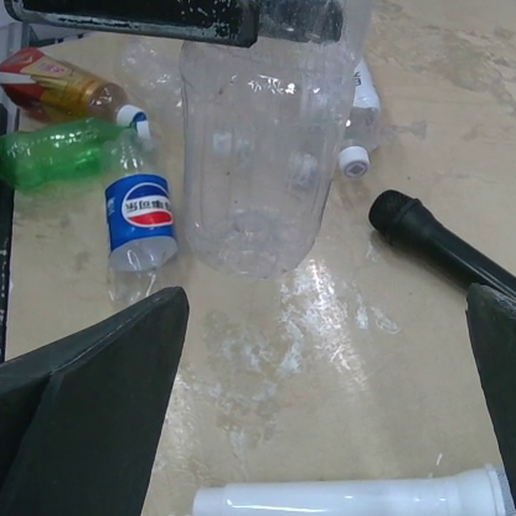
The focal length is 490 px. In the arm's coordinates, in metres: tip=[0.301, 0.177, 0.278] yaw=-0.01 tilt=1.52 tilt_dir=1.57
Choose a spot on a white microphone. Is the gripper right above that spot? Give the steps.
White microphone: at (473, 498)
Going straight down, the gripper lands at: (342, 475)
Offset right in the image ≈ 0.084 m
Offset up in the image ≈ -0.022 m
Image right, in the arm's axes = (cos(yaw), sin(yaw)) = (cos(-0.01), sin(-0.01)) = (1.000, -0.010)
Image up, in the arm's axes = (-sin(yaw), cos(yaw)) = (0.010, 1.000)
Move = offset right × image right + offset up × image up = 0.084 × (1.000, -0.010) + (-0.022) × (0.010, 1.000) = (0.084, -0.023) m
New position = tip + move = (0.301, 0.177) + (0.084, -0.023) = (0.385, 0.154) m
Distance to move = √(0.084² + (-0.023)²) = 0.087 m
Lined up (within 0.02 m)? 0.087 ≥ 0.02, so no
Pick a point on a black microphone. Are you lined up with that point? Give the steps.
Black microphone: at (401, 218)
Going straight down, the gripper lands at: (342, 475)
Offset right in the image ≈ 0.055 m
Offset up in the image ≈ 0.200 m
Image right, in the arm's axes = (cos(yaw), sin(yaw)) = (cos(-0.01), sin(-0.01)) = (1.000, -0.010)
Image up, in the arm's axes = (-sin(yaw), cos(yaw)) = (0.010, 1.000)
Move = offset right × image right + offset up × image up = 0.055 × (1.000, -0.010) + 0.200 × (0.010, 1.000) = (0.057, 0.199) m
New position = tip + move = (0.301, 0.177) + (0.057, 0.199) = (0.358, 0.376) m
Distance to move = √(0.057² + 0.199²) = 0.207 m
Lined up (within 0.02 m)? 0.207 ≥ 0.02, so no
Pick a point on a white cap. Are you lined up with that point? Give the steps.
White cap: at (354, 156)
Going straight down, the gripper lands at: (342, 475)
Offset right in the image ≈ 0.014 m
Offset up in the image ≈ 0.269 m
Image right, in the arm's axes = (cos(yaw), sin(yaw)) = (cos(-0.01), sin(-0.01)) = (1.000, -0.010)
Image up, in the arm's axes = (-sin(yaw), cos(yaw)) = (0.010, 1.000)
Move = offset right × image right + offset up × image up = 0.014 × (1.000, -0.010) + 0.269 × (0.010, 1.000) = (0.017, 0.269) m
New position = tip + move = (0.301, 0.177) + (0.017, 0.269) = (0.318, 0.446) m
Distance to move = √(0.017² + 0.269²) = 0.270 m
Lined up (within 0.02 m)? 0.270 ≥ 0.02, so no
